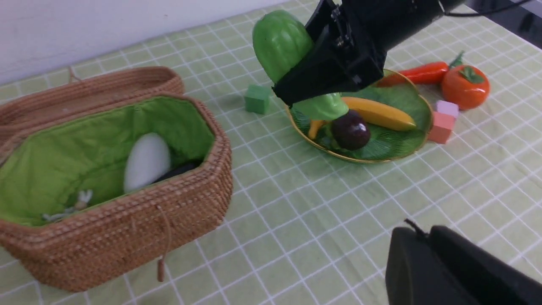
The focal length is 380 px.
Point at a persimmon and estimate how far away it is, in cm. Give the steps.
Location: (465, 86)
Edge pixels: (446, 73), (485, 100)
Apparent span = √((485 − 446)² + (100 − 73)²) = 47 px
True span ≈ 8.2 cm
Depth = focal length × true span ÷ apparent span = 380 × 8.2 ÷ 47 = 66.3 cm
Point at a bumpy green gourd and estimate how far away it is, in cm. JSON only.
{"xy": [283, 43], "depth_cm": 33.3}
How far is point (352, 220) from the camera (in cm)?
55.2
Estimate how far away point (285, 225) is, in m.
0.534
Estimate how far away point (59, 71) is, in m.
0.702
